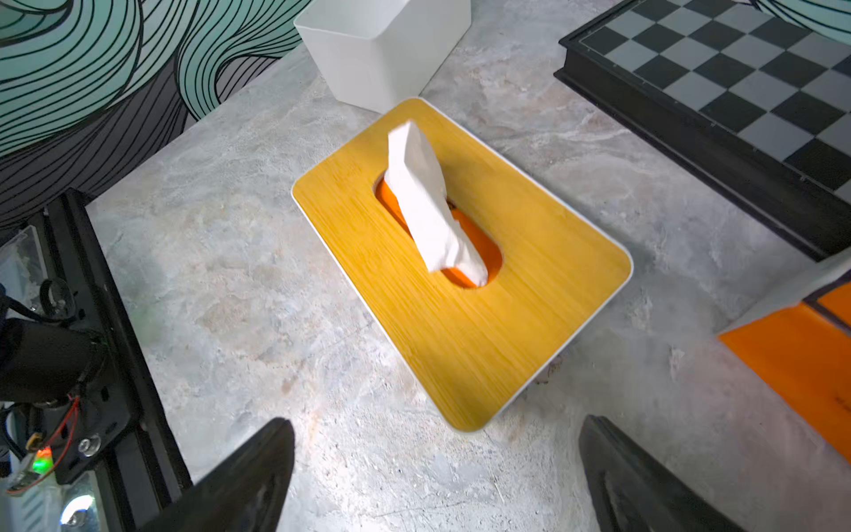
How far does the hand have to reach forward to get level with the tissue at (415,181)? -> About 7.3 centimeters
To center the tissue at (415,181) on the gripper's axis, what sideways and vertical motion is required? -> Left by 0.9 centimeters, up by 5.8 centimeters
